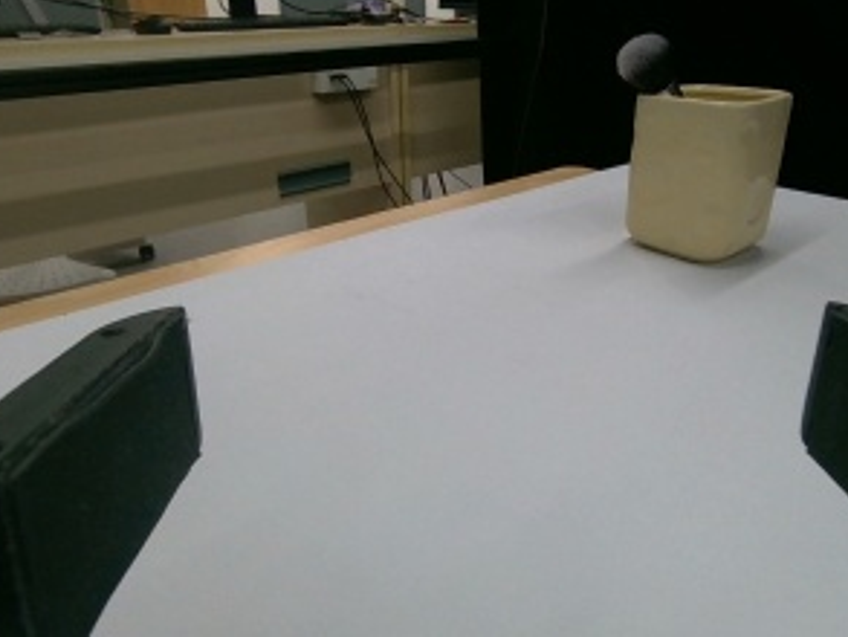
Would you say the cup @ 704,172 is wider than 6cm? yes
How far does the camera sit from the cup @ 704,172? 404mm
